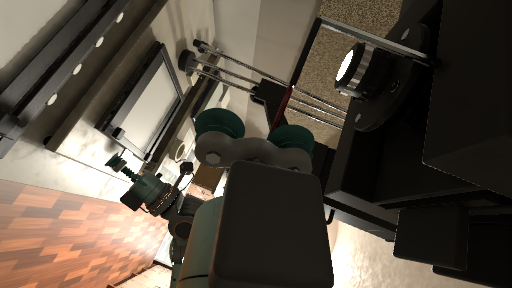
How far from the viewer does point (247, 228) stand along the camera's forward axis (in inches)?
2.44

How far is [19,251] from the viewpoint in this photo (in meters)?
1.469

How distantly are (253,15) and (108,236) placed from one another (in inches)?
104.96

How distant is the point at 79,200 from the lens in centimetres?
182.4

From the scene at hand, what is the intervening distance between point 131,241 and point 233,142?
370.1cm

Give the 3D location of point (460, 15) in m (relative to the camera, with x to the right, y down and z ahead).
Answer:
(0.132, -0.083, 0.150)

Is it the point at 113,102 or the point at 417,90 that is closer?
the point at 417,90

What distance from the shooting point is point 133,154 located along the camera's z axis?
0.745 meters

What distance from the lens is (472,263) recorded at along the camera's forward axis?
16.2 centimetres

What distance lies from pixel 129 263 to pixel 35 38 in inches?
154.93

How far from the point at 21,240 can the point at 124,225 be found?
4.467 ft

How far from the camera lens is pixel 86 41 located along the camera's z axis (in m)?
0.382

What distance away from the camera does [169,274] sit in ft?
14.023

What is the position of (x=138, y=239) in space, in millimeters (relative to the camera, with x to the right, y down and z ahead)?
(-1707, 1387, 3376)

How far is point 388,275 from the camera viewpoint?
213.5 cm

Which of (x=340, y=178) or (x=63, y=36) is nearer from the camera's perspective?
(x=340, y=178)

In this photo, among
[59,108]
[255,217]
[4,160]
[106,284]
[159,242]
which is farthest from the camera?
[159,242]

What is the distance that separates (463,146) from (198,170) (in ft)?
7.798

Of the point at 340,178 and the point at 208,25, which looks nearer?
the point at 340,178

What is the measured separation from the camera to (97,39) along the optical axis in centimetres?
40.1

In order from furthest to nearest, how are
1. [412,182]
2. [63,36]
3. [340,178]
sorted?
[63,36]
[340,178]
[412,182]

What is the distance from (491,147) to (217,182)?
2333mm

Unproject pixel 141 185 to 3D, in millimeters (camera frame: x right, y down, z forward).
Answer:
(-213, 77, 431)
